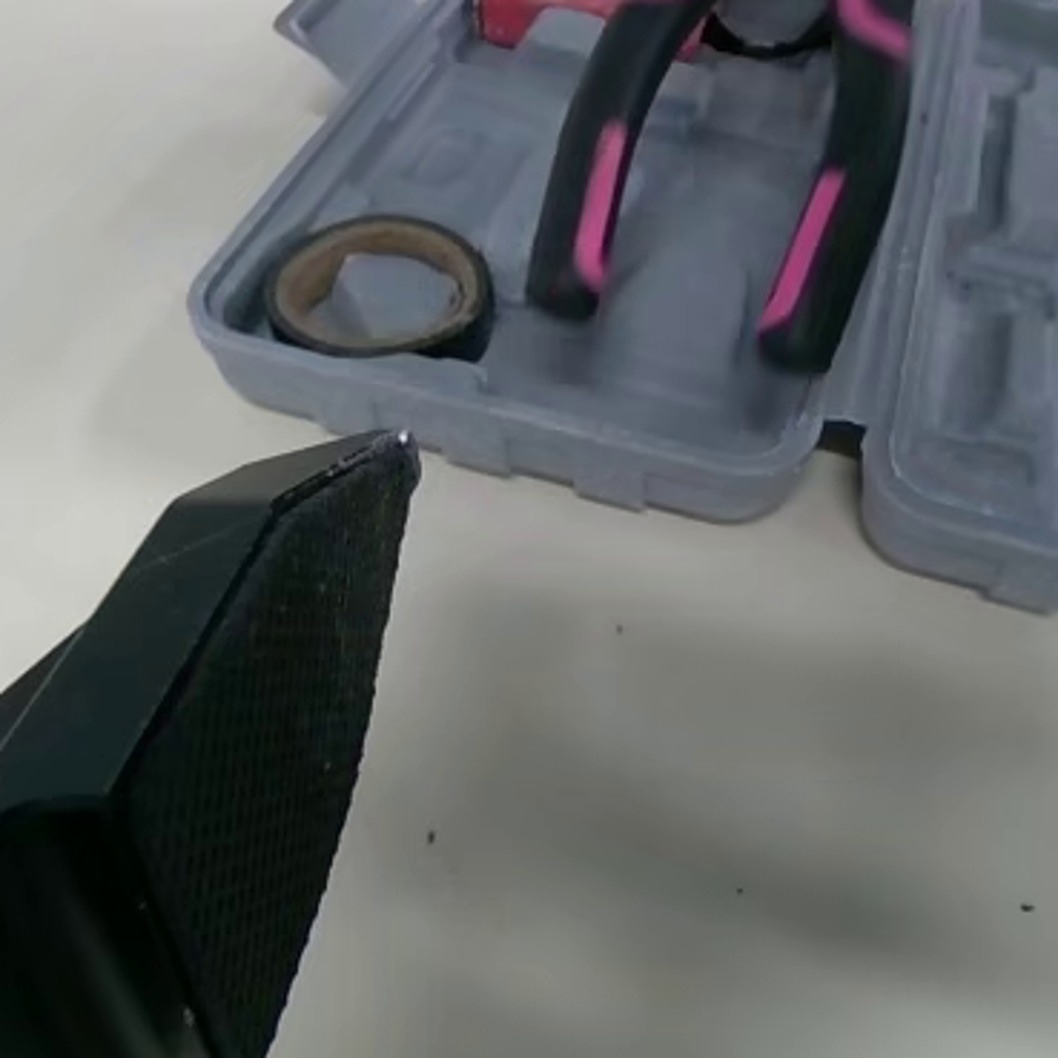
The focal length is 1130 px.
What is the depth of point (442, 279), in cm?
23.0
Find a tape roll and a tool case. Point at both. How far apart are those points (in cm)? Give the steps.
Tape roll: pixel (302, 282), depth ≈ 22.4 cm
Tool case: pixel (1022, 354), depth ≈ 23.4 cm
Offset in the image plane ≈ 14.7 cm
Depth offset = 23.4 − 22.4 = 1.0 cm
Straight-line distance = √(offset in the image plane² + depth offset²) = √(14.7² + 1.0²) = 14.7 cm
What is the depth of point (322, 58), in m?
0.26
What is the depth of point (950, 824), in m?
0.17
